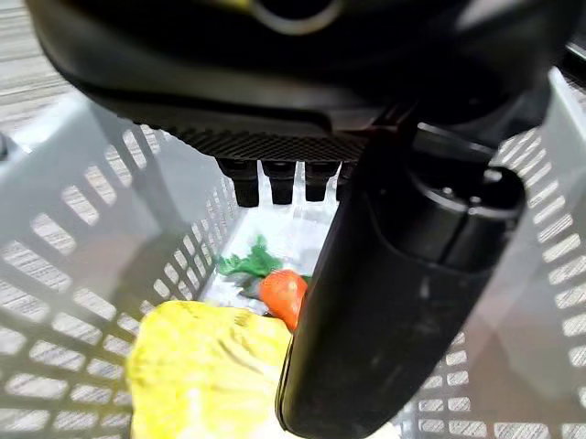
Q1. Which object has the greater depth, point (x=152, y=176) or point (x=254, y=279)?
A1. point (x=254, y=279)

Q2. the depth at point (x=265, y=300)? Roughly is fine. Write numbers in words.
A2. twenty-eight centimetres

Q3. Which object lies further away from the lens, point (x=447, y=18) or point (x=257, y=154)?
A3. point (x=257, y=154)

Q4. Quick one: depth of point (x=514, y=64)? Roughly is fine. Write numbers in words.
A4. five centimetres

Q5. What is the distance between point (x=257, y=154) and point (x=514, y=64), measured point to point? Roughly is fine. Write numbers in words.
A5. six centimetres

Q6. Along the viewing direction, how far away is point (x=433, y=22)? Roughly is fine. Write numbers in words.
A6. four centimetres

